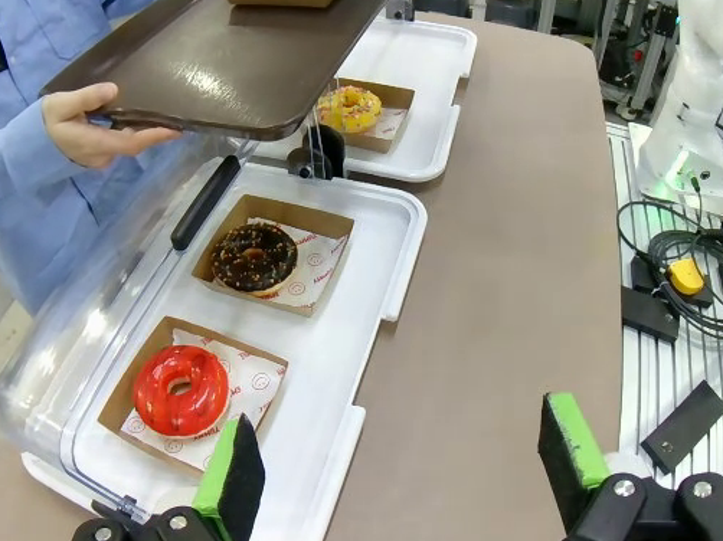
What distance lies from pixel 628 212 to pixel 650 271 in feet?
0.495

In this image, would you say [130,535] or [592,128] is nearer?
[130,535]

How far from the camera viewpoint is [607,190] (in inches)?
26.29

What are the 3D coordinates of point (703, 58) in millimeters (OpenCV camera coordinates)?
(594, -364, 714)

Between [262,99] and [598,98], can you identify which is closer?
[262,99]

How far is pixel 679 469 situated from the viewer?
1.826ft

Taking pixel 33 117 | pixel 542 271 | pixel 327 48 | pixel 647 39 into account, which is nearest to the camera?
pixel 33 117

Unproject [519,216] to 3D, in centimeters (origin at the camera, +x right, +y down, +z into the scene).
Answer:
(19.7, -6.7, 63.1)

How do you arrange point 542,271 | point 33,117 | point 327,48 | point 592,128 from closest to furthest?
1. point 33,117
2. point 327,48
3. point 542,271
4. point 592,128

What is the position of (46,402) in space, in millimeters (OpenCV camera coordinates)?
(-200, 85, 285)

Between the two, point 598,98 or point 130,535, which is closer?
point 130,535

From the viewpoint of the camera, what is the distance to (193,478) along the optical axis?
0.416m

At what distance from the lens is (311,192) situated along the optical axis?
625 millimetres

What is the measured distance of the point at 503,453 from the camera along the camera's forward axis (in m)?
0.449

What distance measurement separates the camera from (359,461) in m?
0.444

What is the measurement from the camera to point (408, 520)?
0.411 meters

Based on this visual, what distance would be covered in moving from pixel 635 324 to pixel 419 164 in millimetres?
393

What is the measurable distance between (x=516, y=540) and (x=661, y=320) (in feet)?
1.496

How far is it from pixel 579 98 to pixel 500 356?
0.535 metres

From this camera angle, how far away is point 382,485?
431 millimetres

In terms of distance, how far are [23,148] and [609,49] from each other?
2950mm

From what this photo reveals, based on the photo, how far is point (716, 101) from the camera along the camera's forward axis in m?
0.734

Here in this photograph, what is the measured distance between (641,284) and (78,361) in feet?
2.477
